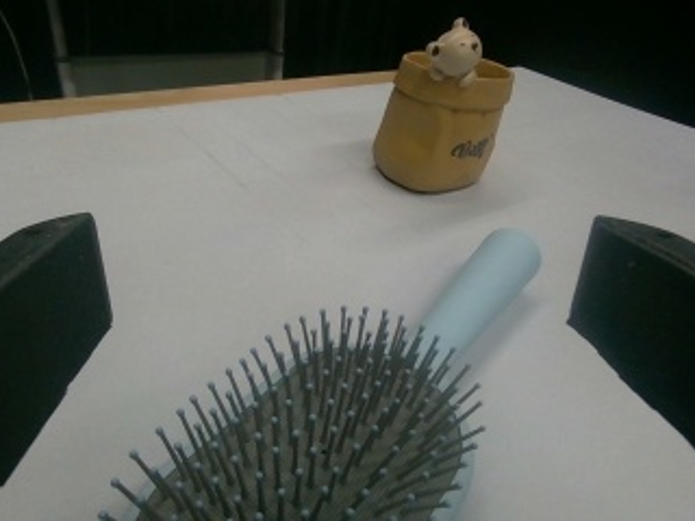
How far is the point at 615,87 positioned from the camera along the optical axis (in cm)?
82.7

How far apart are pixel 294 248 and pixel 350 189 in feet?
0.273

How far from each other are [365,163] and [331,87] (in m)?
0.210

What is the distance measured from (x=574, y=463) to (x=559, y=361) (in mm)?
52

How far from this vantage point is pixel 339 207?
0.296 m

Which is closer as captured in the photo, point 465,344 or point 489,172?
point 465,344

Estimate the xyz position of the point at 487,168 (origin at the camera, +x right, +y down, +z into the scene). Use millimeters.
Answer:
(111, -73, 382)

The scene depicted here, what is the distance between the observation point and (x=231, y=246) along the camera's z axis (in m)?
0.246

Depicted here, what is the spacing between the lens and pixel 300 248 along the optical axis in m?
0.253

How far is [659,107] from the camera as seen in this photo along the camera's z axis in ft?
2.502

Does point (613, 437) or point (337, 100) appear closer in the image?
point (613, 437)

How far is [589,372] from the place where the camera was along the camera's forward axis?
0.211 m

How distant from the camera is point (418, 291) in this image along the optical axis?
0.239 m

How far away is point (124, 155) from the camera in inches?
12.20

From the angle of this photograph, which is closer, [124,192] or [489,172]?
[124,192]

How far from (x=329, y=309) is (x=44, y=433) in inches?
4.71

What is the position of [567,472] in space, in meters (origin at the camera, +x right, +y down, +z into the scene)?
(0.077, 0.074, 0.169)
